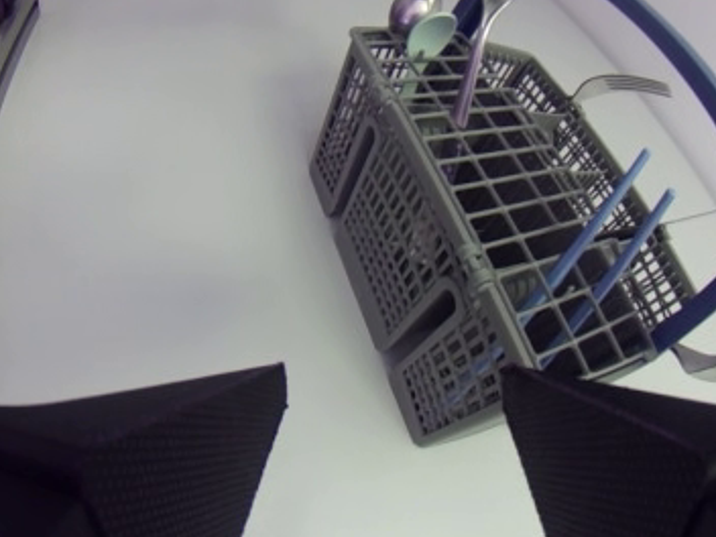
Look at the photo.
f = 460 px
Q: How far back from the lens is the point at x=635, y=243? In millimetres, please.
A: I'd say 144 mm.
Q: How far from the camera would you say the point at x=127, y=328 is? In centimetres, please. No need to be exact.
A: About 24 cm from the camera.
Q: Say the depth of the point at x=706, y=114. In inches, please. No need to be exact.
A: About 22 in from the camera.
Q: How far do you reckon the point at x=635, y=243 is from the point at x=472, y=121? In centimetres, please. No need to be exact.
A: Best guess: 11 cm.
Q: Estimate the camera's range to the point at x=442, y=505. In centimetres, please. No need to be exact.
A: Maybe 23 cm.
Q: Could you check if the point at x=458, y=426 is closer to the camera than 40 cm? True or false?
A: true
